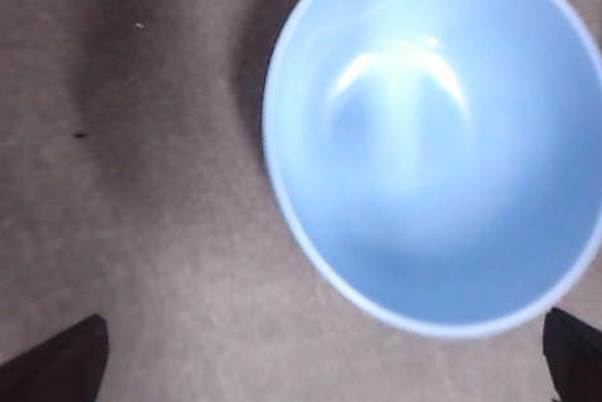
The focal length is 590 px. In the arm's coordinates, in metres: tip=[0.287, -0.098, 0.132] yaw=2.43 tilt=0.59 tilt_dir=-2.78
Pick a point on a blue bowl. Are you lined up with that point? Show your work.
Blue bowl: at (441, 120)
Where the gripper would land: (245, 305)
Error right in the picture ≈ 0.083 m
Error up in the picture ≈ 0.078 m
Picture right, in the arm's axes = (cos(yaw), sin(yaw)) = (cos(2.43), sin(2.43)) = (-0.757, 0.653)
Picture up, in the arm's axes = (-sin(yaw), cos(yaw)) = (-0.653, -0.757)
Move = error right × picture right + error up × picture up = 0.083 × (-0.757, 0.653) + 0.078 × (-0.653, -0.757) = (-0.114, -0.005) m
Goal = tip + move = (0.287, -0.098) + (-0.114, -0.005) = (0.173, -0.103) m
Distance to move = √((-0.114)² + (-0.005)²) = 0.114 m
Lined up (within 0.02 m)? 0.114 ≥ 0.02, so no
